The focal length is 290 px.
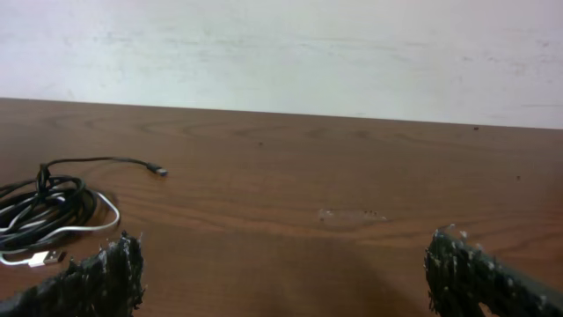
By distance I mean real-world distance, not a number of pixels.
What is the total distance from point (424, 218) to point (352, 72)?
1.049 feet

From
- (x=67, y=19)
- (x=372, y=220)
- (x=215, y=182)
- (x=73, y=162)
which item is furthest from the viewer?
(x=67, y=19)

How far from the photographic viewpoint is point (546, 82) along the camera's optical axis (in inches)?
21.10

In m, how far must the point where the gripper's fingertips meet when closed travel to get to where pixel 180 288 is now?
0.21

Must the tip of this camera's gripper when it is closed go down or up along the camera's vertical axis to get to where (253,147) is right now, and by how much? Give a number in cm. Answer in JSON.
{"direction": "up", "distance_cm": 5.2}

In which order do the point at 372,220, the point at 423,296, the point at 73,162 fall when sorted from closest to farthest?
1. the point at 423,296
2. the point at 372,220
3. the point at 73,162

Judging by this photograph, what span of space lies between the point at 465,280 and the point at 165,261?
277mm

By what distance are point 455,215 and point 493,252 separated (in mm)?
58

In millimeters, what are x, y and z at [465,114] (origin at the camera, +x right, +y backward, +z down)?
(381, -578, -86)

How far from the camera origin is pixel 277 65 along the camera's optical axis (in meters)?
0.56

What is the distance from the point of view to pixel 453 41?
51.5cm

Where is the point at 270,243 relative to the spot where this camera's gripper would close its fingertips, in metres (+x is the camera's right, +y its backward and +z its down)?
(-0.009, -0.216, 0.059)

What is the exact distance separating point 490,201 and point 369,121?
0.866ft

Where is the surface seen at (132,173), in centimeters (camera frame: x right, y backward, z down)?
(-21.5, -41.6, 2.3)

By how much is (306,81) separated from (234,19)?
17.7cm

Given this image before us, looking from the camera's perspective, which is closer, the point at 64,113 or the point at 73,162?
the point at 73,162

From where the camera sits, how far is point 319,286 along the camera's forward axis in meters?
0.27

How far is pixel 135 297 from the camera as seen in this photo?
91mm

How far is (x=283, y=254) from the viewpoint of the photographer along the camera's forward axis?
11.73 inches

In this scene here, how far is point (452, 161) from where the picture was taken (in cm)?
46.4

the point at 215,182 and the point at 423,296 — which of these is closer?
the point at 423,296

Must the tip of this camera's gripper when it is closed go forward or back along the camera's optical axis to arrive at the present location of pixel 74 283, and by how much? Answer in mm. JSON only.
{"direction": "back", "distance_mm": 30}

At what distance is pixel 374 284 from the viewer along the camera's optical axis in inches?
10.63

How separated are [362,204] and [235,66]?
0.37 metres

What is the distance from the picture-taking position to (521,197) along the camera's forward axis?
1.277ft

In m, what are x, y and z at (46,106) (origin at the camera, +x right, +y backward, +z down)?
(-0.512, -0.621, -0.112)
